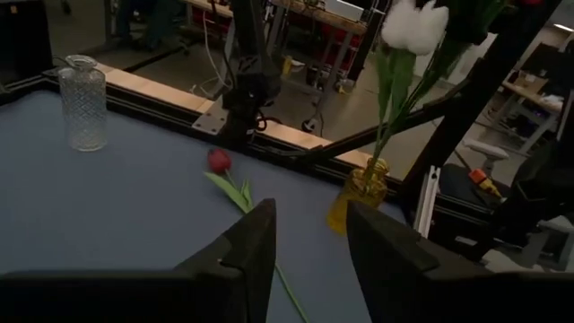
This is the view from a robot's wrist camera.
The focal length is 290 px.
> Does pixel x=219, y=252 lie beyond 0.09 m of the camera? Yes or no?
No.
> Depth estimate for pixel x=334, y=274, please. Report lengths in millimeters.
396 mm.
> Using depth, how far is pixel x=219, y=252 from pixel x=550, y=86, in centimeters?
602.9 cm.
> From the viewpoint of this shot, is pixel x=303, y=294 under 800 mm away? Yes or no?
Yes.
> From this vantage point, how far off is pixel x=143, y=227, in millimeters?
364 mm.
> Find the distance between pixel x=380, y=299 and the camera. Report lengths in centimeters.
7.7 cm.
